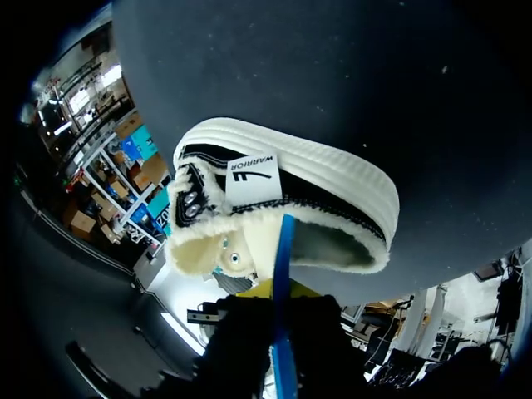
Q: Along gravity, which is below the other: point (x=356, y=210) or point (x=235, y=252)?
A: Point (x=356, y=210).
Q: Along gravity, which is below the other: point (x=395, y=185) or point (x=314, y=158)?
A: Point (x=395, y=185).
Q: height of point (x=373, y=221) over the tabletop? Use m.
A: Approx. 0.038 m.
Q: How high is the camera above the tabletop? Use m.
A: Approx. 0.100 m.
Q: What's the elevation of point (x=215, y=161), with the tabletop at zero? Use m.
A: Approx. 0.046 m.
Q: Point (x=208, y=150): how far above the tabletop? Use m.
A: Approx. 0.040 m.
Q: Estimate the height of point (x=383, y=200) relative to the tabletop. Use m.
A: Approx. 0.023 m.
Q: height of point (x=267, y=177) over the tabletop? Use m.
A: Approx. 0.047 m.
